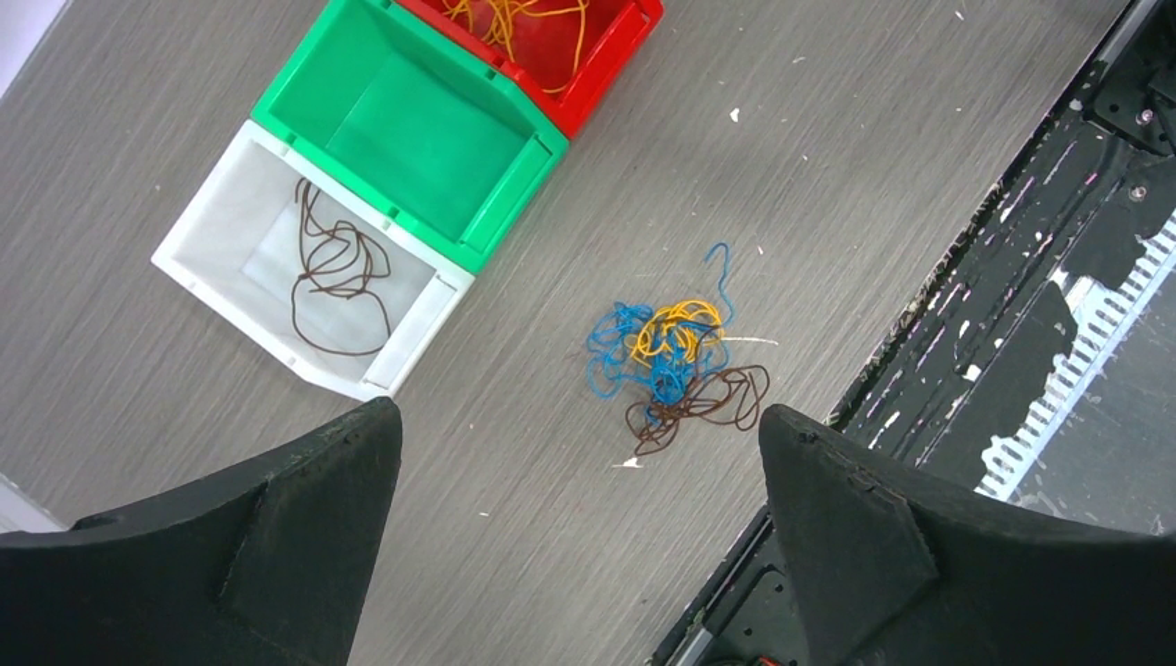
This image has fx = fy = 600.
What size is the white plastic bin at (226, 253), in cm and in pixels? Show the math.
Actual span ≈ 18.6 cm
Edge pixels: (197, 193), (422, 352)
Span in the image = √((422 − 197)² + (352 − 193)²) = 276 px
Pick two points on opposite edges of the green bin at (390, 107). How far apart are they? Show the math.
Actual span ≈ 18.4 cm
Edge pixels: (301, 43), (526, 204)
Span in the image = √((526 − 301)² + (204 − 43)²) = 277 px
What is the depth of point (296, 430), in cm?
48.0
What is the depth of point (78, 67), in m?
0.50
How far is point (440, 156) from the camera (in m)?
0.47
